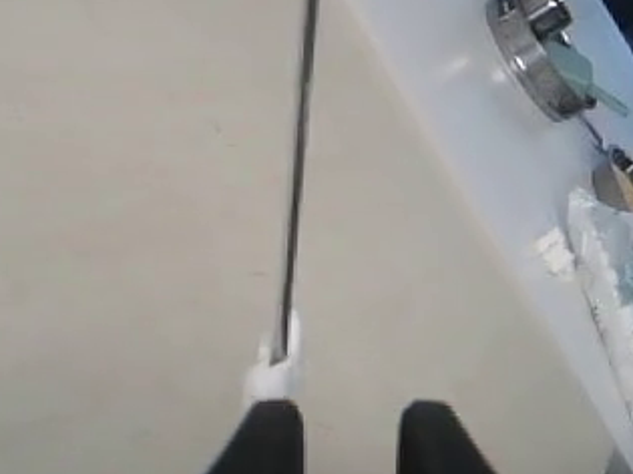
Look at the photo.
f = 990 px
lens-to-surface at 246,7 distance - 75.4 centimeters
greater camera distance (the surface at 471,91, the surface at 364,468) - the surface at 471,91
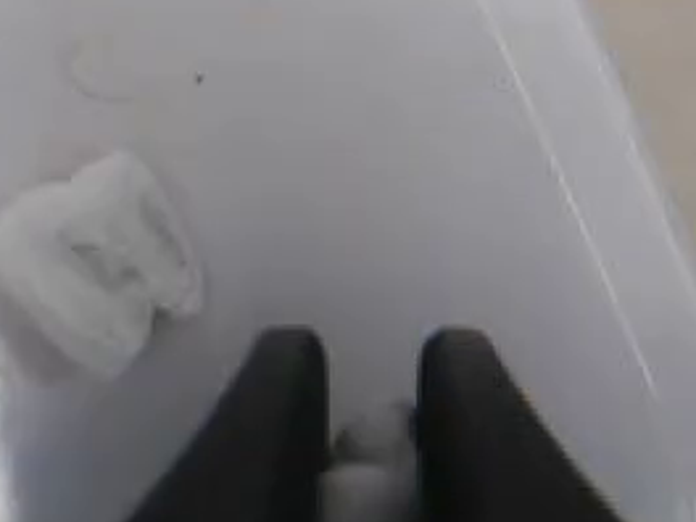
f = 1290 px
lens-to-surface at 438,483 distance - 10.1 centimeters
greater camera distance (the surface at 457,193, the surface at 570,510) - the surface at 457,193
